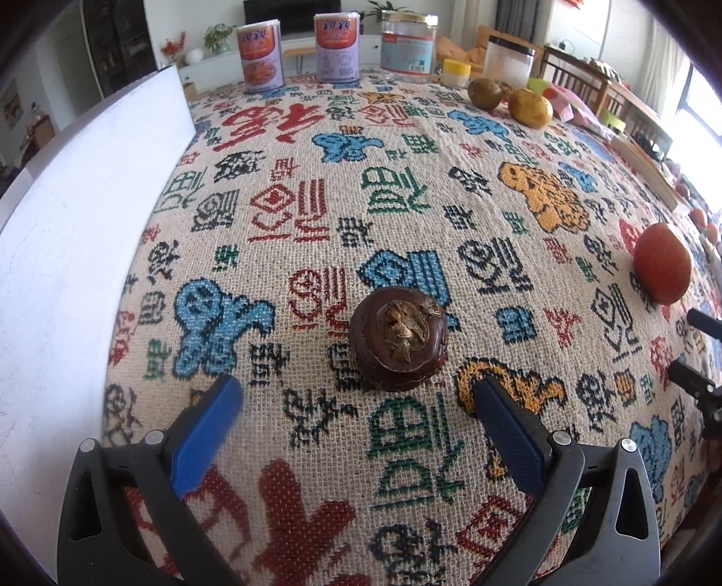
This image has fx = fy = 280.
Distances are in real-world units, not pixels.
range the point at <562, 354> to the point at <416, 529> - 11.2 cm
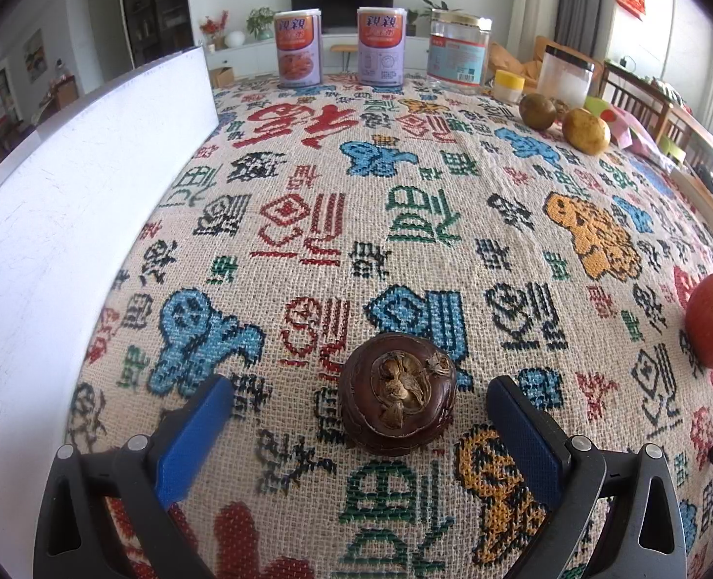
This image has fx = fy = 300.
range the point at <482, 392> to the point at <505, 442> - 2.6 cm
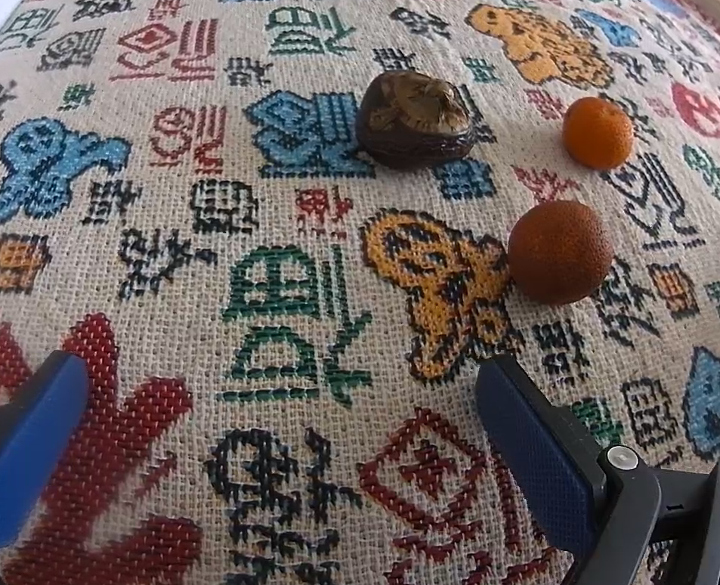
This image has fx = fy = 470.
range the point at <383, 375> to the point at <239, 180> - 8.0 cm
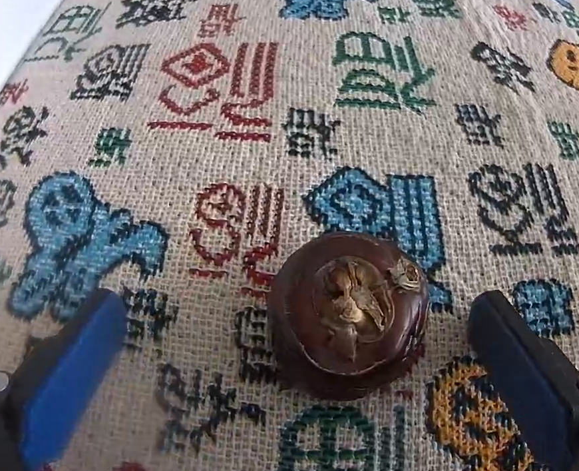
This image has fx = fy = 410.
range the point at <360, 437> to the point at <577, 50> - 23.0 cm
